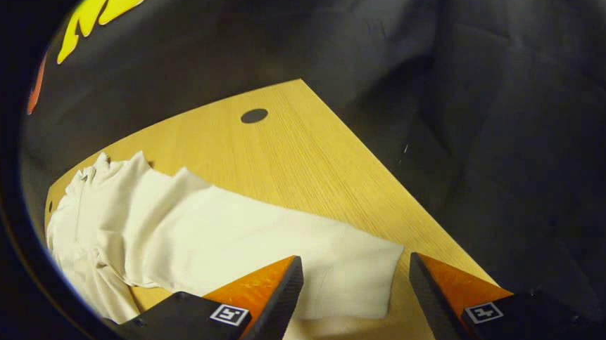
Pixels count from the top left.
Operator: From the camera, how far is the spot at column 418, row 134? Report lengths in meters.
Robot: roughly 0.640 m
Operator: Say the depth of the spot at column 262, row 213. Report lengths in meters.
Robot: roughly 0.256 m
Operator: Is the spot at column 384, row 3 or the spot at column 534, row 153 the nearer one?
Robot: the spot at column 534, row 153
Operator: How far away does the table at column 300, row 160 sit from the point where this was shot? Report lengths in meters.
Robot: roughly 0.315 m
Operator: What's the distance from my viewpoint to the spot at column 219, row 147? Report lengths in meters.
Robot: roughly 0.372 m
Operator: From where this photo was taken, how far away is the spot at column 216, row 17? Report lengths in meters.
Robot: roughly 0.368 m
Operator: What distance separates the spot at column 534, row 153 from the table at column 300, row 160? Report lengths in meters.
Robot: roughly 0.474 m
Operator: distance camera the spot at column 446, row 152
Report lengths in meters.
Robot: roughly 0.538 m
